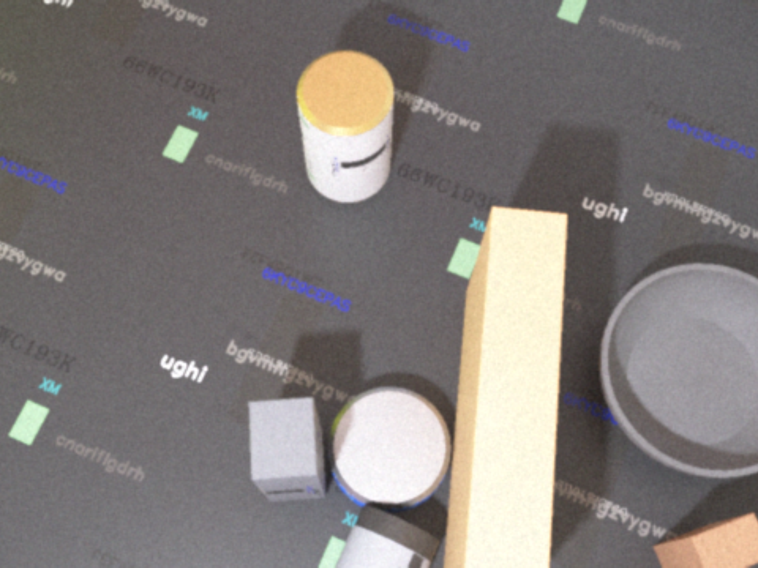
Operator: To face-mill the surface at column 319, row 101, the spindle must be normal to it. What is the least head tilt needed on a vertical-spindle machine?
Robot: 0 deg
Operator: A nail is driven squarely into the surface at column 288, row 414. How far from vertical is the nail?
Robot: 0 deg
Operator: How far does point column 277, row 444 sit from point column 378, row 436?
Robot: 11cm
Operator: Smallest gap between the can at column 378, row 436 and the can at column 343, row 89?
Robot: 15cm
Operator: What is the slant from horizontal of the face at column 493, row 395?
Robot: 0 deg
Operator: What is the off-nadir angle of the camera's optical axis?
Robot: 18 deg
